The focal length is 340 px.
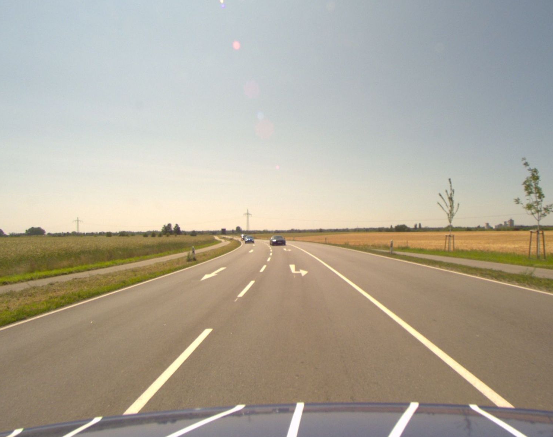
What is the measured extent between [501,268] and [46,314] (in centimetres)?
1810

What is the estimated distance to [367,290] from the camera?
31.2 ft

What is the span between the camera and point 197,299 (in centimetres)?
943

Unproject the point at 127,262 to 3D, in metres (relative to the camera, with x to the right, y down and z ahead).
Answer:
(-10.49, 3.23, 24.92)

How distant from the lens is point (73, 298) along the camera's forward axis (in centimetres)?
981

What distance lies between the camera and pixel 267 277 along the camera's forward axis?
13.4 metres

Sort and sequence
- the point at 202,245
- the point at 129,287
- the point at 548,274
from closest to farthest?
the point at 129,287, the point at 548,274, the point at 202,245

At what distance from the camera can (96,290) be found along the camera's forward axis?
11694mm

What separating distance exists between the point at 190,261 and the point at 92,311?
13.5 metres

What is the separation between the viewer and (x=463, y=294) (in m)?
8.31

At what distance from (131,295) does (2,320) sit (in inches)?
127

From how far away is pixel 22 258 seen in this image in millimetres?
19038

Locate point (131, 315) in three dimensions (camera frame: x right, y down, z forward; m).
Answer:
(-3.23, 2.20, 7.82)

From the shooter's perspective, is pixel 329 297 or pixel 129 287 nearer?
pixel 329 297

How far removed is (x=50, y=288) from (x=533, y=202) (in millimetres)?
23827

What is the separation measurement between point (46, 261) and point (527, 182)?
2795 centimetres

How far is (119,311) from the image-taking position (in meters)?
8.29

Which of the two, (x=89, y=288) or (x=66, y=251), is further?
(x=66, y=251)

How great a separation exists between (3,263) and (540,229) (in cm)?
2894

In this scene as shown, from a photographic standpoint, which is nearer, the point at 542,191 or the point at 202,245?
the point at 542,191

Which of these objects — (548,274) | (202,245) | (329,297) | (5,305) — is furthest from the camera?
(202,245)

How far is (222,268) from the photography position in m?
17.9

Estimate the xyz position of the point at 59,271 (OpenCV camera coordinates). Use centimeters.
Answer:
(-1194, 302, 1959)
